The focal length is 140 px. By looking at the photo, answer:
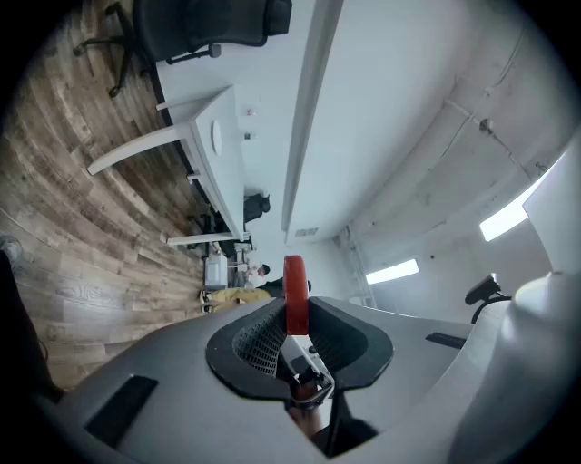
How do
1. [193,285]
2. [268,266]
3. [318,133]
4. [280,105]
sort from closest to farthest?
[280,105], [318,133], [193,285], [268,266]

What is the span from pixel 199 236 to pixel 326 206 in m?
2.12

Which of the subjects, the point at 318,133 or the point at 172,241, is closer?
the point at 172,241

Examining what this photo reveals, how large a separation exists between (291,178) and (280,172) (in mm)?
210

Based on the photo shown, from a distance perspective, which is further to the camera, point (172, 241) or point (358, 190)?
point (358, 190)

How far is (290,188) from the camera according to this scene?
7.026 ft

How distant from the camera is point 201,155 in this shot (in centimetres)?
45.9

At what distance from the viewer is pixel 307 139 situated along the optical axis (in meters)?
1.32

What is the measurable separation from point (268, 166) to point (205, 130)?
4.406ft

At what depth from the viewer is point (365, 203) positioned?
2641mm

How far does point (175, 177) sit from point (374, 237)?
3501 millimetres

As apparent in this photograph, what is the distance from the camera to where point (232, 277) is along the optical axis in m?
2.70

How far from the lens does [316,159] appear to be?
1.55 m

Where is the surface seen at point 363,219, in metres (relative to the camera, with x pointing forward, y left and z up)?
(2.867, -1.567, 0.264)

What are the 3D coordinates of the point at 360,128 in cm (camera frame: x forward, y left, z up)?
(121.6, -74.6, 114.9)

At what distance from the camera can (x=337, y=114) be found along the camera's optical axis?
106.9 centimetres

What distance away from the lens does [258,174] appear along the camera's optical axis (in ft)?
5.81

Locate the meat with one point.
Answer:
[295,293]
